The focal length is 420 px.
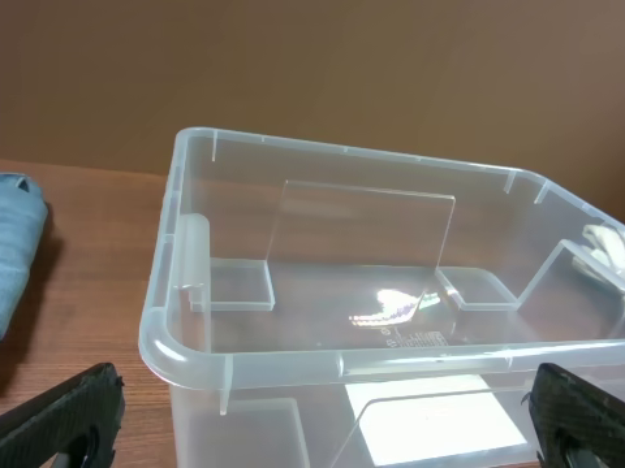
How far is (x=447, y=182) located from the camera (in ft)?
1.433

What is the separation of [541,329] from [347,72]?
1.267ft

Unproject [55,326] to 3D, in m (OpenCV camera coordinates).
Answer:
(-0.194, 0.070, 0.324)

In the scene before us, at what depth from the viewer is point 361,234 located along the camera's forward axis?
1.485 feet

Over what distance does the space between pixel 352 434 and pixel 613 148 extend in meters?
0.738

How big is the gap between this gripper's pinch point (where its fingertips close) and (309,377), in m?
0.064

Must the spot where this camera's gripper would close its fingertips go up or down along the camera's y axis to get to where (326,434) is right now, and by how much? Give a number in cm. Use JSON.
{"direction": "down", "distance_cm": 6.0}

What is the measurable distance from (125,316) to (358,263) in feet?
0.796

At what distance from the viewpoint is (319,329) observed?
37.4cm

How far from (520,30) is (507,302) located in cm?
36.9

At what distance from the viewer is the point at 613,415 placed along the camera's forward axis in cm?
6.7

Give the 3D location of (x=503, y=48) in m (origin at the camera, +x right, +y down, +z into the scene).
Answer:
(0.262, -0.254, 0.566)

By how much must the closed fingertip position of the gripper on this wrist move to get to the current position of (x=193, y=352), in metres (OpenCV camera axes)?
(-0.045, 0.008, 0.055)

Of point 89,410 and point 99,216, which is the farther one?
point 99,216

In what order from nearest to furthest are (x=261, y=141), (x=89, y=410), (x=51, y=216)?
1. (x=89, y=410)
2. (x=261, y=141)
3. (x=51, y=216)

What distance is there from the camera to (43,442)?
7.2 centimetres

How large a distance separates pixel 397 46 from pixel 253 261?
0.337 metres

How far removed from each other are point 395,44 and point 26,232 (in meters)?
0.459

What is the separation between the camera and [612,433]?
66 millimetres

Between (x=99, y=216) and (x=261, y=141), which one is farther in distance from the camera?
(x=99, y=216)

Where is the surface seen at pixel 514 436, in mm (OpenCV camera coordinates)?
(122, 122, 248)

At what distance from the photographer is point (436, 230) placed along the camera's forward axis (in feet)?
1.539

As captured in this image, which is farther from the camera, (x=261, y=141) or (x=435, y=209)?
(x=435, y=209)

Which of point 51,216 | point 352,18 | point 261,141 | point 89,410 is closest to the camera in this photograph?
point 89,410

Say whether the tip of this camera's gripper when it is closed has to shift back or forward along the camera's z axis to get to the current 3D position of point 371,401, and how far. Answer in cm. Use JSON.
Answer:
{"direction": "forward", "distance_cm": 8.5}

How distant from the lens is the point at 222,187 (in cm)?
39.1

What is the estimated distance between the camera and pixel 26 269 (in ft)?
1.103
